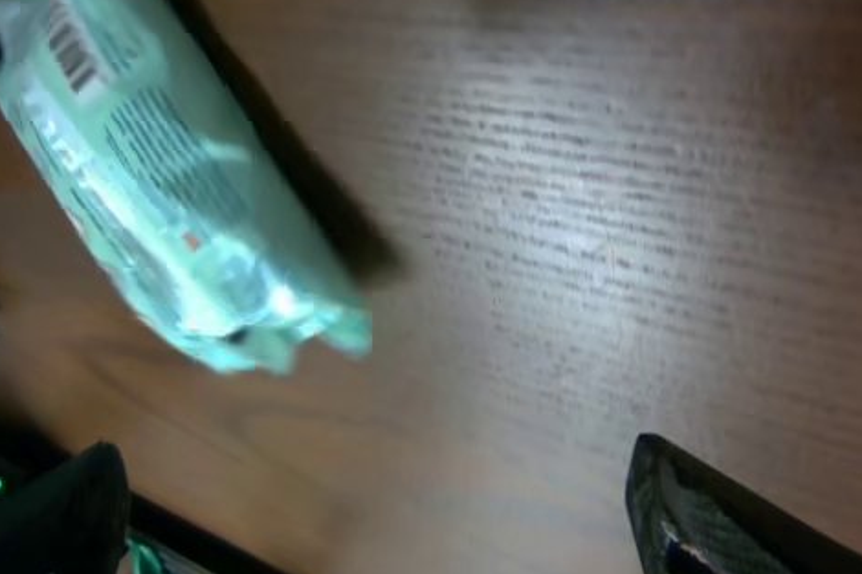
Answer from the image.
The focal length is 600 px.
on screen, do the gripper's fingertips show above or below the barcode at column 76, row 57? below
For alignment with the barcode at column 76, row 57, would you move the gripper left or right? left
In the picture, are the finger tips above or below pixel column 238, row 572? above
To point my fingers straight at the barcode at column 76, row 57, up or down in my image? up
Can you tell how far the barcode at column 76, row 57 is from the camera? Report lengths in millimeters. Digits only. 144
